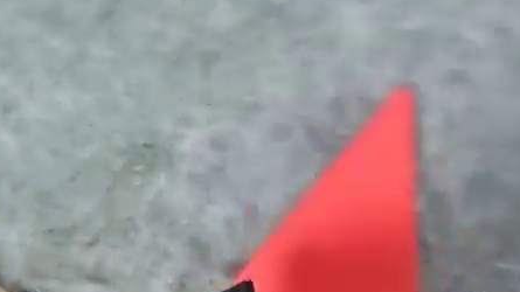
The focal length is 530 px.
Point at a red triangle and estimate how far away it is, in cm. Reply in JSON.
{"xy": [333, 271], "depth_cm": 14.8}
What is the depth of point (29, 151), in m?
0.139
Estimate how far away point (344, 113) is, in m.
0.140
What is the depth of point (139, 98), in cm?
13.8
